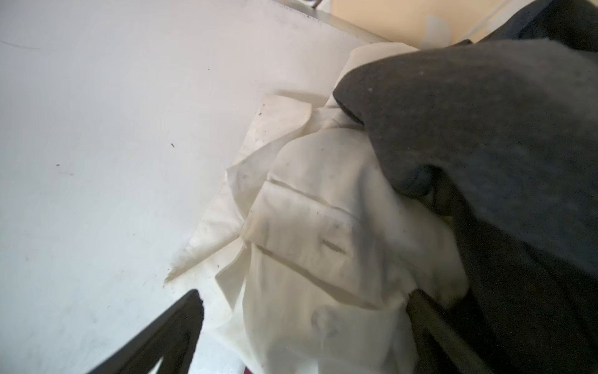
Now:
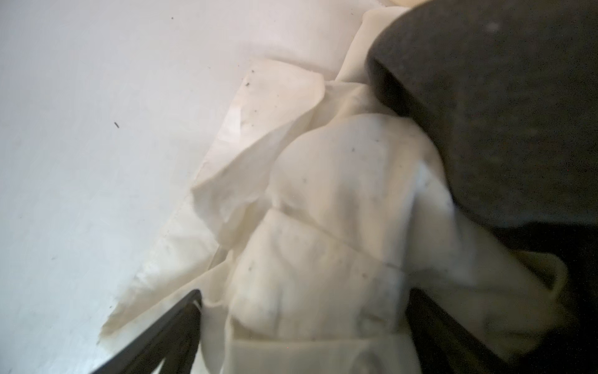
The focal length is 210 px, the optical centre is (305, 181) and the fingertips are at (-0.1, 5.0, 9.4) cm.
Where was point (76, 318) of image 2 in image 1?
[147, 276]
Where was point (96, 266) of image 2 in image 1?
[159, 240]
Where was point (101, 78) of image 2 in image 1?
[162, 114]
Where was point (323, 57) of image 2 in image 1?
[318, 87]
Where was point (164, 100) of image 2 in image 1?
[203, 127]
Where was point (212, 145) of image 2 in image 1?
[236, 157]
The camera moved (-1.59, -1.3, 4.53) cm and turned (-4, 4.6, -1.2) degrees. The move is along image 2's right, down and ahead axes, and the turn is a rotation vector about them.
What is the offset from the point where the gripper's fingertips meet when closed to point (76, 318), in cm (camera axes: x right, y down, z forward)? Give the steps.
Same point in image 1: (147, 276)
Lens distortion: small
Without the rotation = (147, 276) rotated by (4, -4.6, 1.2) degrees = (122, 261)
Disparity in y = 261 - 318 = -57 px
Pixels from centre = 261 - 181 = 80 px
Depth = (focal length · move down - pixels from centre · move ahead) / disparity = (210 · (-1.3) - 80 · 4.53) / (-57) = (-273 - 362.4) / (-57) = -635.4 / (-57) = 11.1 cm
Right of the camera ≈ -12.1 cm
Down from the camera ≈ 6.8 cm
From the fingertips = (right, down, depth) - fingertips = (-12.1, 6.8, 11.1) - (-0.1, 5.0, 9.4) = (-12.0, 1.8, 1.7) cm
Between the fingers? no
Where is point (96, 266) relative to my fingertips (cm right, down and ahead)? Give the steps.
Same point in image 1: (159, 240)
Lens distortion: small
Without the rotation = (159, 240) rotated by (4, -4.6, 1.2) degrees = (134, 224)
Disparity in y = 224 - 266 = -42 px
Pixels from centre = 224 - 181 = 43 px
Depth = (focal length · move down - pixels from centre · move ahead) / disparity = (210 · (-1.3) - 43 · 4.53) / (-42) = (-273 - 194.79) / (-42) = -467.79 / (-42) = 11.1 cm
Right of the camera ≈ -11.1 cm
Down from the camera ≈ 4.2 cm
From the fingertips = (right, down, depth) - fingertips = (-11.1, 4.2, 11.1) - (-0.1, 5.0, 9.4) = (-11.0, -0.8, 1.7) cm
Between the fingers? no
